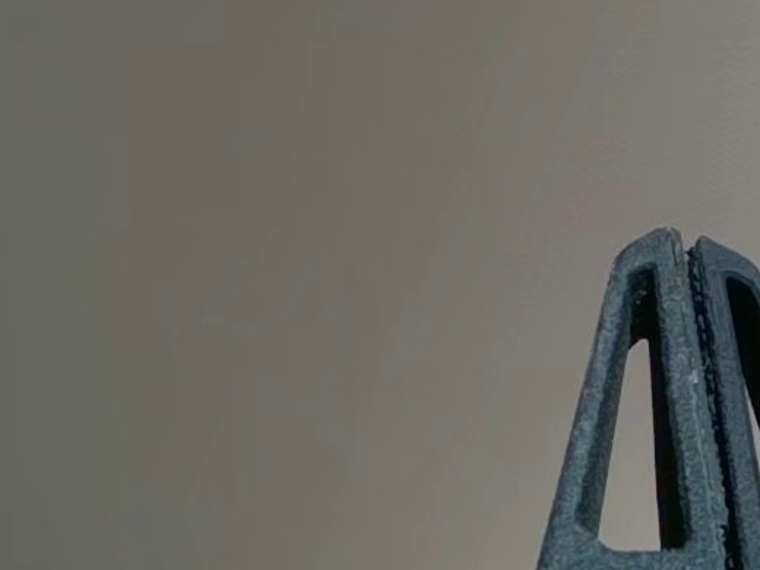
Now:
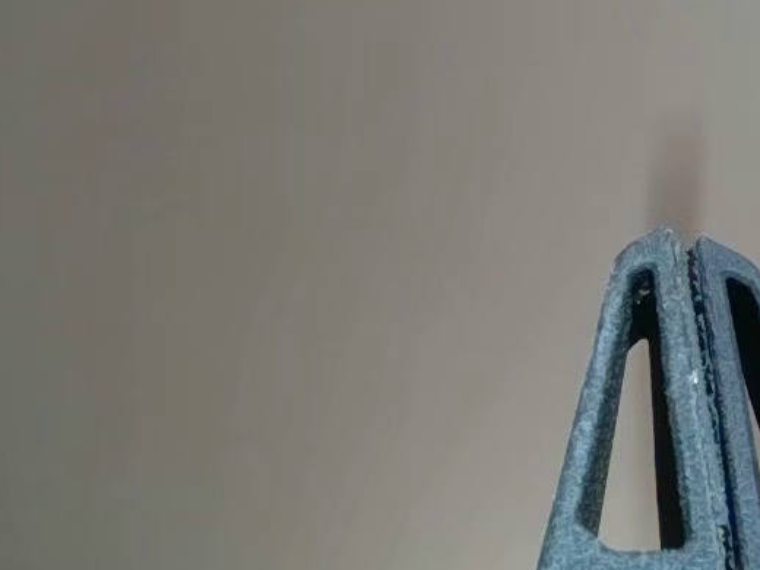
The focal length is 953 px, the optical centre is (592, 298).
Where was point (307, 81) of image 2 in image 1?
[627, 59]
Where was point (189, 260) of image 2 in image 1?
[463, 243]
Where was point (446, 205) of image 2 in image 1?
[737, 187]
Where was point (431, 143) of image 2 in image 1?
[737, 124]
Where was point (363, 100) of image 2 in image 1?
[679, 79]
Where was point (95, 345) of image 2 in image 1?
[347, 330]
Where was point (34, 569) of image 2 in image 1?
[230, 558]
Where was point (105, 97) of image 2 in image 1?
[418, 75]
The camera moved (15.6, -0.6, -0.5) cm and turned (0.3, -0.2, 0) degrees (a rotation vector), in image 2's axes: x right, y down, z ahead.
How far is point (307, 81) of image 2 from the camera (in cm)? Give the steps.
Match in image 1: (627, 59)
Lens distortion: small
With the camera's turn undone = (627, 59) rotated by (-0.3, 0.2, 0) degrees = (630, 64)
Shift in x = 630 - 307 = 323 px
Pixels from centre = 630 - 592 = 38 px
Depth = (focal length * move right - pixels from centre * move ahead) / shift = (953 * 15.6 - 38 * (-0.5)) / 323 = (14866.8 - (-19)) / 323 = 14885.8 / 323 = 46.1 cm
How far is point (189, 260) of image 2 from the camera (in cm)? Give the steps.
Match in image 1: (463, 243)
Lens distortion: small
With the camera's turn undone = (463, 243) rotated by (-0.3, 0.2, 0) degrees = (466, 248)
Shift in x = 466 - 189 = 277 px
Pixels from centre = 466 - 592 = -126 px
Depth = (focal length * move right - pixels from centre * move ahead) / shift = (953 * 15.6 - (-126) * (-0.5)) / 277 = (14866.8 - 63) / 277 = 14803.8 / 277 = 53.4 cm
